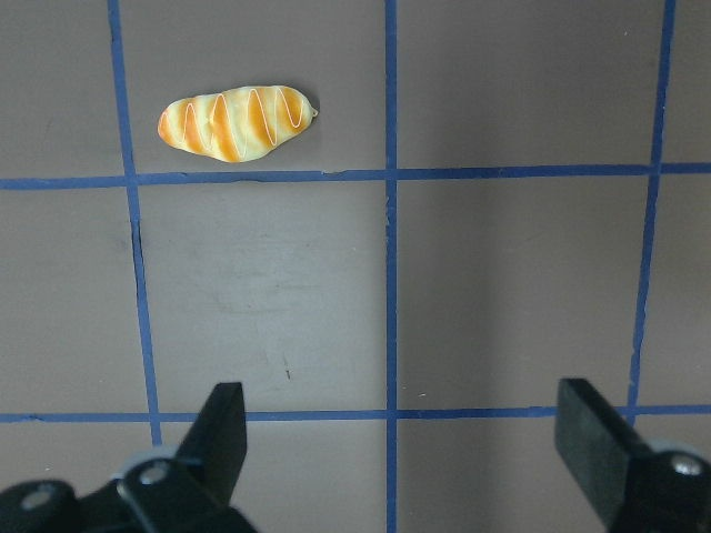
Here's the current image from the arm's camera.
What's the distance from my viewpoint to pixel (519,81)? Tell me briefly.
Somewhere near 45.5 cm.

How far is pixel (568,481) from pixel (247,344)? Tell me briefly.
~35.9 cm

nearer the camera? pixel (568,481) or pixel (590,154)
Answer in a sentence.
Pixel (590,154) is nearer.

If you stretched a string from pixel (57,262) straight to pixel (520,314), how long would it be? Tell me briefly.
About 44.5 cm apart.

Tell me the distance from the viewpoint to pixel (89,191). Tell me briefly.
Estimated at 47.8 cm.

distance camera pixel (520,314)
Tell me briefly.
About 50.1 cm.

